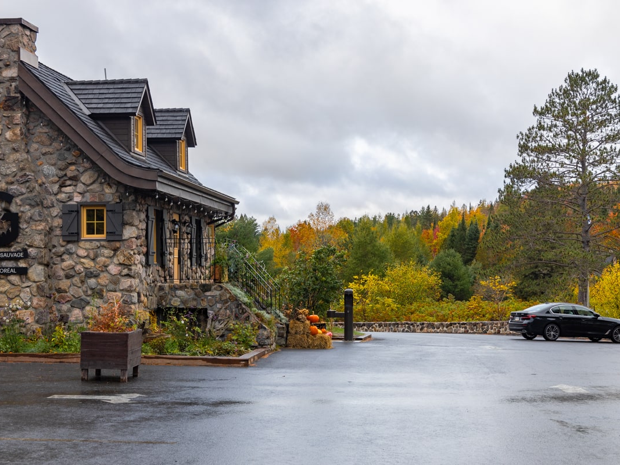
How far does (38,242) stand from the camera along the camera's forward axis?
1930 cm

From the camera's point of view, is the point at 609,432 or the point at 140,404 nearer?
the point at 609,432

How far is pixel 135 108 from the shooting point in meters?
21.5

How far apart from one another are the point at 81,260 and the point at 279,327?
6.14m

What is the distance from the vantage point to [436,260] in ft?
228

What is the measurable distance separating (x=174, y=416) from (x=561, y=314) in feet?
73.4

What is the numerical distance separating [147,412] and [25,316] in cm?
1036

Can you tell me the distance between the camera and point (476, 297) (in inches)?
1763

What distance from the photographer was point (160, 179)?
756 inches

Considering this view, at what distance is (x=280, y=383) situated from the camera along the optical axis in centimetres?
1349

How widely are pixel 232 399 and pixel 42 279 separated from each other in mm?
9819

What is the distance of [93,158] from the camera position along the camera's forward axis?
19008mm

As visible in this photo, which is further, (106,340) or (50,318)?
(50,318)

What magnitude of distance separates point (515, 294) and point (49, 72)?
156 ft

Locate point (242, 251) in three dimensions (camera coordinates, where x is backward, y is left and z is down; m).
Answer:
(-25.51, 2.39, 0.69)

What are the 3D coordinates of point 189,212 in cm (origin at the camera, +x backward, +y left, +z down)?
(-2485, 415, -69)

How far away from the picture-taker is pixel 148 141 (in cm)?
2648

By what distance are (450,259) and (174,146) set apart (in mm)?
46273

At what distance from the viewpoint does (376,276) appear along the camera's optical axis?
164ft

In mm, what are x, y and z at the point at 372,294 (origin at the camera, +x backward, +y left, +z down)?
(-47021, -4117, 4061)

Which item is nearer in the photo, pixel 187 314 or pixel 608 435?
pixel 608 435

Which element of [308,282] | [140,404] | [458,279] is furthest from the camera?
[458,279]

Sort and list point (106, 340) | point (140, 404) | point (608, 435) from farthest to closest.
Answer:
1. point (106, 340)
2. point (140, 404)
3. point (608, 435)
